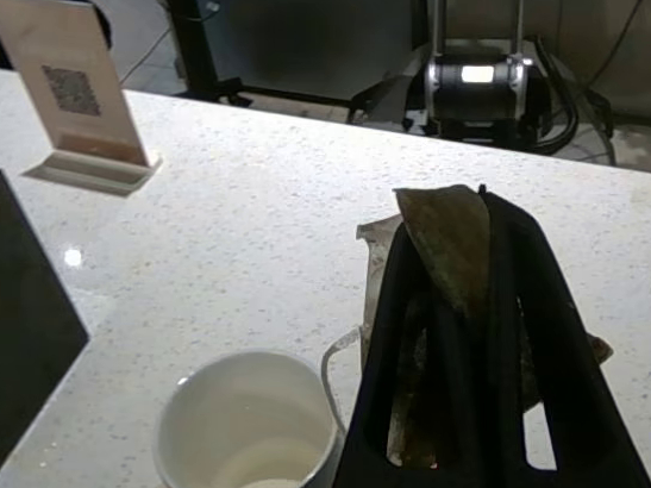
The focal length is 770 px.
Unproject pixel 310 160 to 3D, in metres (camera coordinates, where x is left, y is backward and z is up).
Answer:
(0.013, -0.667, 0.071)

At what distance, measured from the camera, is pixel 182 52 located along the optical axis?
1759 millimetres

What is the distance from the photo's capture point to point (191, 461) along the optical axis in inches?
15.66

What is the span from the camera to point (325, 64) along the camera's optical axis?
1997mm

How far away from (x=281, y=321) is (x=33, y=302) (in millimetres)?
159

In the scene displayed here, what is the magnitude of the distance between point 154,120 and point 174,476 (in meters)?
0.44

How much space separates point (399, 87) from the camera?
5.874ft

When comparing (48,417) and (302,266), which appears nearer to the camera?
(48,417)

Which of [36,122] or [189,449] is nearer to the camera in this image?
[189,449]

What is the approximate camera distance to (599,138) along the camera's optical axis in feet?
5.17

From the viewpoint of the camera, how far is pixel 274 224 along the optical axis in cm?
61.5

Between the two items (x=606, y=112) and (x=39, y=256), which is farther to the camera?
(x=606, y=112)

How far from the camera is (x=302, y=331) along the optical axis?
533 millimetres

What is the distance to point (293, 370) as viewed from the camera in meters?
0.40

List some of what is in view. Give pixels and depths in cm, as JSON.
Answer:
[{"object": "pale brownish tea bag", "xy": [449, 241], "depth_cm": 10.4}]

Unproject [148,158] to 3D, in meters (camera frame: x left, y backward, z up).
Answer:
(0.152, -0.678, 0.072)

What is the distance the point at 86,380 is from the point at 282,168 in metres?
0.24

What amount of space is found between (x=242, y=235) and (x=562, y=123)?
46.22 inches
